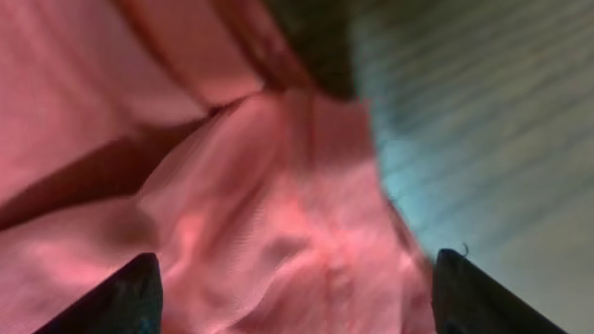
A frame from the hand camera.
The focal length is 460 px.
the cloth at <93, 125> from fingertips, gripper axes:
0.04 m to the left / 0.03 m up / 0.01 m forward
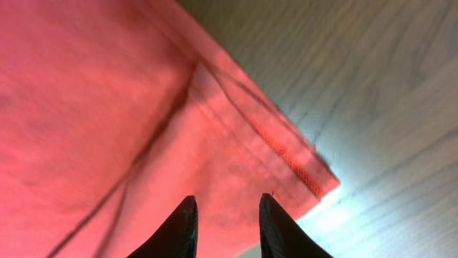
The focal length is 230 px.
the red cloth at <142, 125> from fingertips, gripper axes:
0.06 m to the left / 0.01 m up / 0.07 m forward
